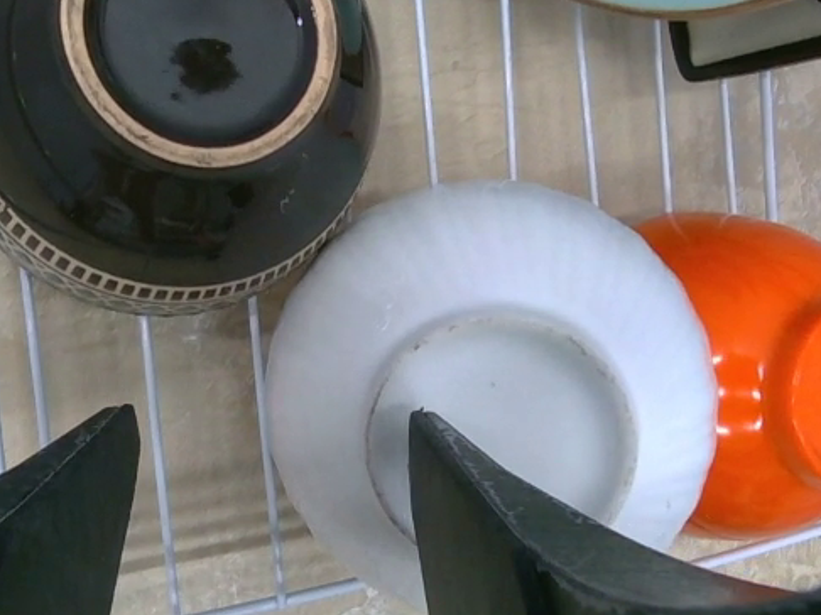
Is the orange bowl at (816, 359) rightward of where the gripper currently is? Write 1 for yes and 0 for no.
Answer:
1
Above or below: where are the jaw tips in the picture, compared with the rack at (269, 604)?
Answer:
above
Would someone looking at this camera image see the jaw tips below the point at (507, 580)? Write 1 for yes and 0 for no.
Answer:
0
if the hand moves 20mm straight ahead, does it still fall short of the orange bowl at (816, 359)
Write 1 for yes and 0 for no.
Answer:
1
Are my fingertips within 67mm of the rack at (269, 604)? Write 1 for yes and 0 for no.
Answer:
0
